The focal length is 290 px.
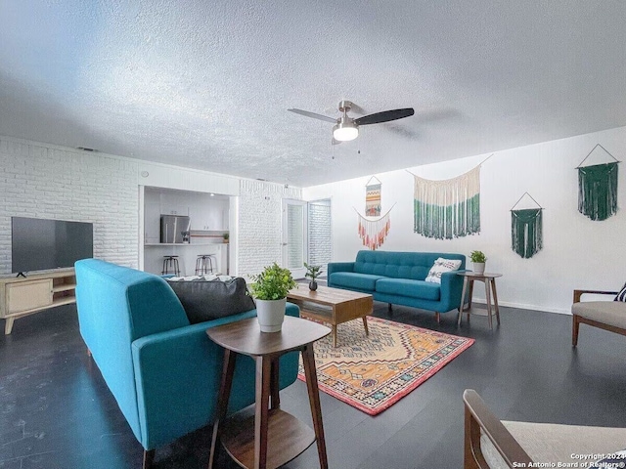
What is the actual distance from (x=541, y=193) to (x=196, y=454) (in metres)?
5.16

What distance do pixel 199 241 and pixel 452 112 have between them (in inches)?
263

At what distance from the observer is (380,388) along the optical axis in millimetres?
2105

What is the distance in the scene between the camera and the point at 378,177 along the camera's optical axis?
6328 millimetres

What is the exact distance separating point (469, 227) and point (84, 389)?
5.35 metres

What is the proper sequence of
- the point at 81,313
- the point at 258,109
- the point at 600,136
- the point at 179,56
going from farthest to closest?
the point at 600,136 > the point at 258,109 > the point at 81,313 > the point at 179,56

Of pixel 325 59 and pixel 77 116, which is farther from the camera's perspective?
pixel 77 116

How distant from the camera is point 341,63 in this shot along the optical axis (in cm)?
236

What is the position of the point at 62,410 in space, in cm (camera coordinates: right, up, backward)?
(-162, -114, -188)

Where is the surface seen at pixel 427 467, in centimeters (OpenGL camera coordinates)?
(55, -112, -139)

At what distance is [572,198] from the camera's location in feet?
13.2

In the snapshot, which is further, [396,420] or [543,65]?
[543,65]

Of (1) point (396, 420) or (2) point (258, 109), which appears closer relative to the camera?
(1) point (396, 420)

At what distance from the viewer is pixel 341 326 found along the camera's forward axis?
3590 mm

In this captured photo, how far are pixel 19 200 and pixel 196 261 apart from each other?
401cm

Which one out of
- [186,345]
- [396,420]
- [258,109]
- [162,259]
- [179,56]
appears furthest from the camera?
[162,259]

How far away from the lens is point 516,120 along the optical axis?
11.4 ft

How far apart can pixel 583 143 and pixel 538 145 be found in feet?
1.64

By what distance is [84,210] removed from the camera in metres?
4.74

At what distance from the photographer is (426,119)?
3.46 meters

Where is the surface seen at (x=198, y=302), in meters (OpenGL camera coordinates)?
(-0.64, -0.38, -1.62)

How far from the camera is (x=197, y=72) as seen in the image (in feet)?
8.11

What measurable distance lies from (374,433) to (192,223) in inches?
287
